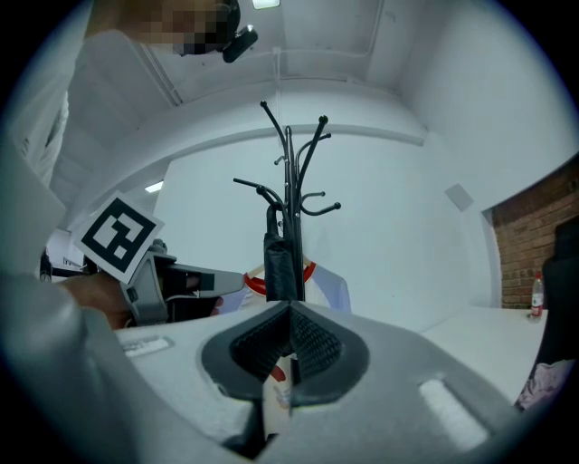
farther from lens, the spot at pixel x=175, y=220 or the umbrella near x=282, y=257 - The spot at pixel x=175, y=220
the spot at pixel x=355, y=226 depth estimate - 71 cm
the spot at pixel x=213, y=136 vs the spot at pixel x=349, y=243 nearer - The spot at pixel x=349, y=243
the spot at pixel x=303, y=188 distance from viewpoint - 79 cm
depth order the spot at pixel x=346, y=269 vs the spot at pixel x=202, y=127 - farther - The spot at pixel x=202, y=127
